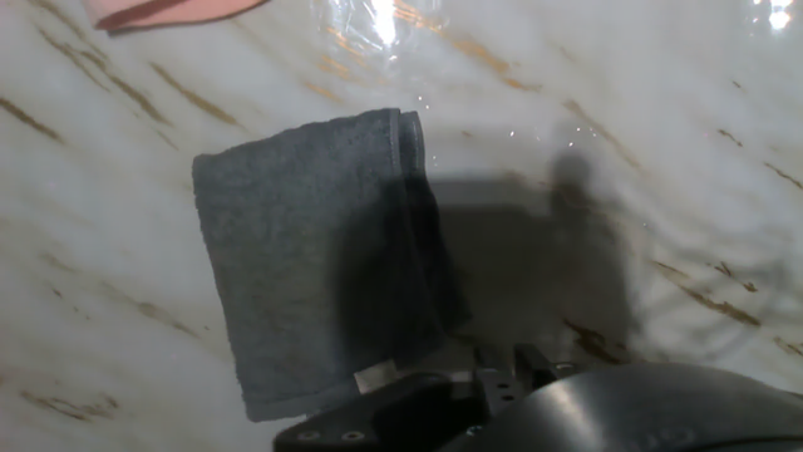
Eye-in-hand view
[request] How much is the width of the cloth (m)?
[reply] ~0.162 m
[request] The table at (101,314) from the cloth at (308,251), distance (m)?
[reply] ~0.180 m
